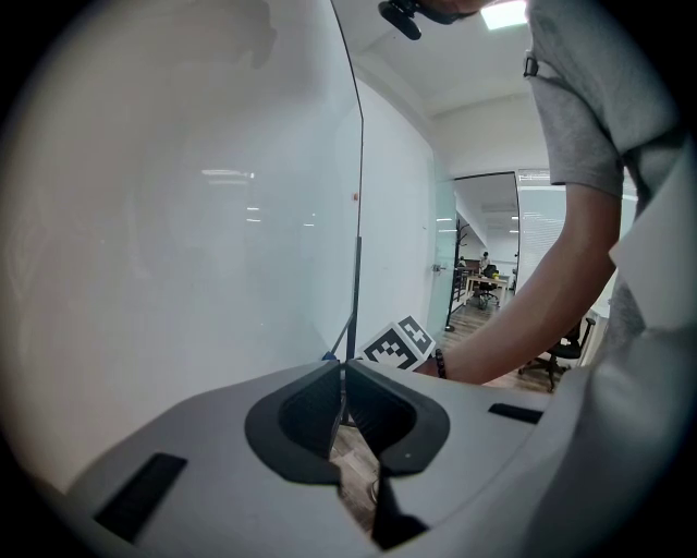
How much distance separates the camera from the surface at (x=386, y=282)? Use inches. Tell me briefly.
From the viewpoint of this photo, the surface at (x=386, y=282) is 48.5 in away.
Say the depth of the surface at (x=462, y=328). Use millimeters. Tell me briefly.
The surface at (x=462, y=328) sits 2441 mm from the camera.
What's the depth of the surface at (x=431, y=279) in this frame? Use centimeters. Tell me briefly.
Seen from the camera, the surface at (x=431, y=279) lies at a depth of 170.3 cm.
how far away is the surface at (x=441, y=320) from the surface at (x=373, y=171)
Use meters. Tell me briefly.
The distance separating the surface at (x=373, y=171) and the surface at (x=441, y=320) is roughly 2.109 m.
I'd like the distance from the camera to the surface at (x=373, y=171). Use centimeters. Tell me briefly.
From the viewpoint of this photo, the surface at (x=373, y=171) is 101.6 cm away.
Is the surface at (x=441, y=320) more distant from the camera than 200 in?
nope
